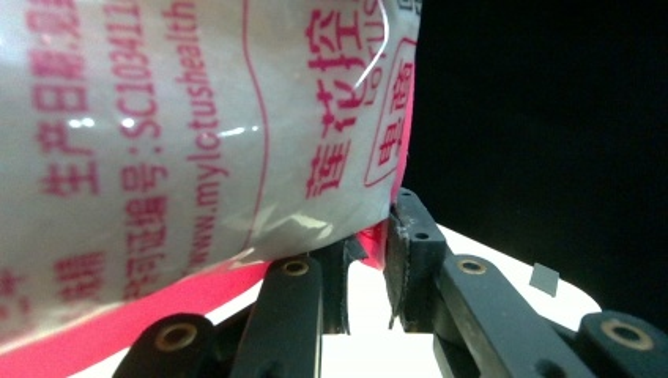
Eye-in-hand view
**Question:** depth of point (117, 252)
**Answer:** 5.0 cm.

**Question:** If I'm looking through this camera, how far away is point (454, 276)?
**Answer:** 6.9 cm.

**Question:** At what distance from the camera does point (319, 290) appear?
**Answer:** 6.5 cm.

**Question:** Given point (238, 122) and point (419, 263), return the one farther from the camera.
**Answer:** Point (419, 263).

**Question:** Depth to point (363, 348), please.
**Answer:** 18.3 cm.

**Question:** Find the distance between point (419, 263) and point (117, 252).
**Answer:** 5.8 cm.

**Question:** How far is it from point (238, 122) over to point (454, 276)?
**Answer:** 5.0 cm.

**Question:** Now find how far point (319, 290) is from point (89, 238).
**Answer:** 3.8 cm.

